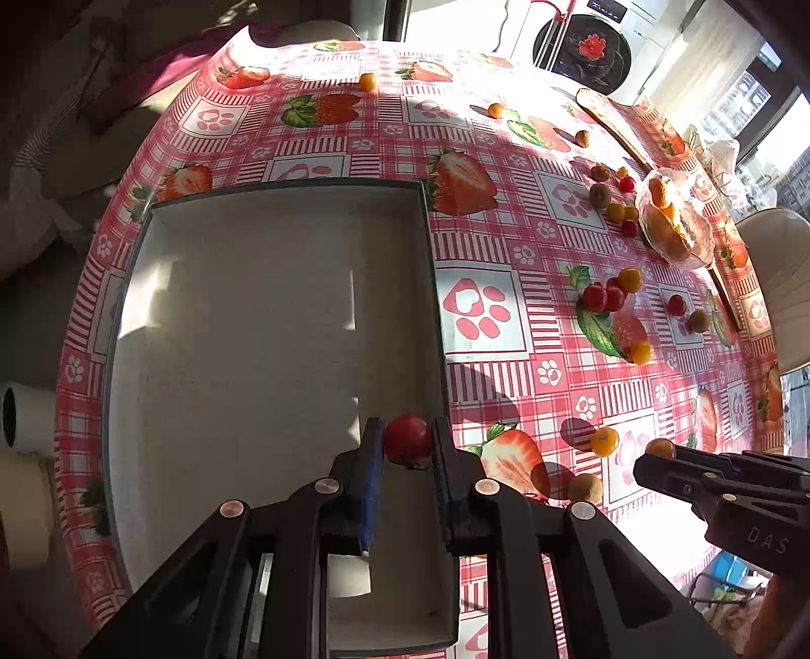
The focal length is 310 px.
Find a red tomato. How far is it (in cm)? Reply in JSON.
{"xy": [406, 438], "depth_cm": 10.7}
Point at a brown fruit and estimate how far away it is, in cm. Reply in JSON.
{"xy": [583, 488], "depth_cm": 16.6}
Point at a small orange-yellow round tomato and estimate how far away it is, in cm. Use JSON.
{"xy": [606, 438], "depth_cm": 18.0}
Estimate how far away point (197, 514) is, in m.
0.14
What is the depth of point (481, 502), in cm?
7.0
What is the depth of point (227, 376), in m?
0.17
